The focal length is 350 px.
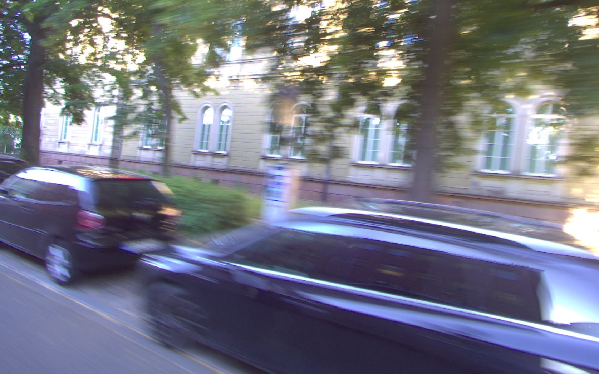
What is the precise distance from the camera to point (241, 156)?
78.2 feet

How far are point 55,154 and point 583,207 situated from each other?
133ft

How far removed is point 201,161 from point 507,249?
82.4ft

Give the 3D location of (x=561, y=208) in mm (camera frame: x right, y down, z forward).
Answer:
(11126, 880, 14677)

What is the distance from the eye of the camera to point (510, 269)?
78.2 inches

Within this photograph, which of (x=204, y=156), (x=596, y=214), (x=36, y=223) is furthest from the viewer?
(x=204, y=156)

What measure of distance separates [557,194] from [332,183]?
34.7ft

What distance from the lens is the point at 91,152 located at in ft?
104

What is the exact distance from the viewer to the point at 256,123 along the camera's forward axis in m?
23.4

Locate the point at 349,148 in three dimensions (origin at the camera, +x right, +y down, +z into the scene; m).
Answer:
(2.85, -2.08, 19.89)

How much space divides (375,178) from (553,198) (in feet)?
26.2

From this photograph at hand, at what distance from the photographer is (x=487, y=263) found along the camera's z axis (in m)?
2.08

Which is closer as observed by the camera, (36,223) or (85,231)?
(85,231)

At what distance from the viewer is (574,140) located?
827 cm

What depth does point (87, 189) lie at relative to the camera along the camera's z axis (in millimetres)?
4560

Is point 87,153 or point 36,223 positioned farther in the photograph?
point 87,153

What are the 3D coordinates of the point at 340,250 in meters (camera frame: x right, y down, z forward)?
(0.46, 0.69, 3.94)

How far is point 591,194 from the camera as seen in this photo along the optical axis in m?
14.3

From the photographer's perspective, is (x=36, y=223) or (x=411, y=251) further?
(x=36, y=223)

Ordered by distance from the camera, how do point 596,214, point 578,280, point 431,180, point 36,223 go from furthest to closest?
point 596,214, point 431,180, point 36,223, point 578,280

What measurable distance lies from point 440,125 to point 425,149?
0.49 meters

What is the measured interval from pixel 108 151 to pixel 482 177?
1124 inches

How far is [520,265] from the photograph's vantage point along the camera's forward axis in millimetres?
1954
